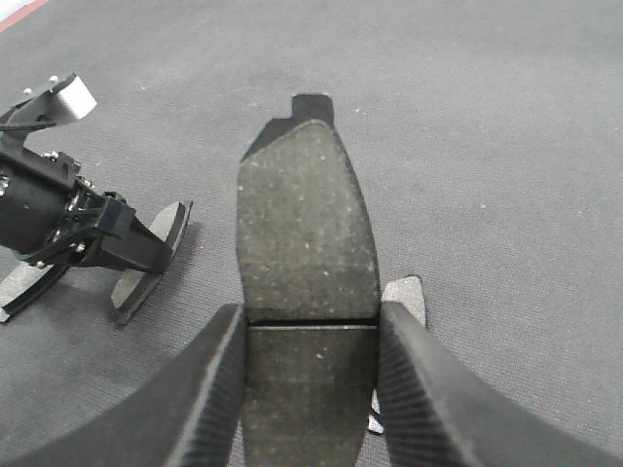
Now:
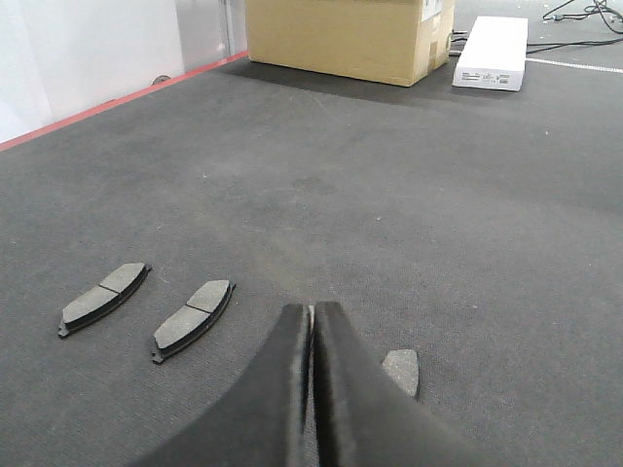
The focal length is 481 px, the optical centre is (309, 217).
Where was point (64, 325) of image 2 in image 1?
[2, 309]
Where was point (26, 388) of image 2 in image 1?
out of view
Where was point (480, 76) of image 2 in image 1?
out of view
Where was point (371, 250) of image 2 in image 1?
[352, 153]
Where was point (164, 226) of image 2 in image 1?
[104, 161]
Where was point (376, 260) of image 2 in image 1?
[360, 165]
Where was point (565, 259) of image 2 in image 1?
[585, 126]
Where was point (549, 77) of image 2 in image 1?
out of view
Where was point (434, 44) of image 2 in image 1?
out of view
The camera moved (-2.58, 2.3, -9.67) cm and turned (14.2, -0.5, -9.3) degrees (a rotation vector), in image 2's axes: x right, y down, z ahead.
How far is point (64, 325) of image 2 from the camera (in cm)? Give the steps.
In image 1: (2, 309)
Lens distortion: small
With the camera's turn undone = (2, 309) rotated by (-14.2, 0.5, 9.3) degrees = (-34, 384)
Shift in x = -34 - 64 = -98 px
Pixels from centre = -34 - 309 = -343 px
Depth = (focal length · move right - pixels from centre · move ahead) / shift = (481 · (-2.58) - (-343) · (-9.67)) / (-98) = (-1240.98 - 3316.81) / (-98) = -4557.79 / (-98) = 46.5 cm
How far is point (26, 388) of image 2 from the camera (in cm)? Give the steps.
In image 1: out of view, so can't triangulate
Estimated depth ≈ 41.4 cm
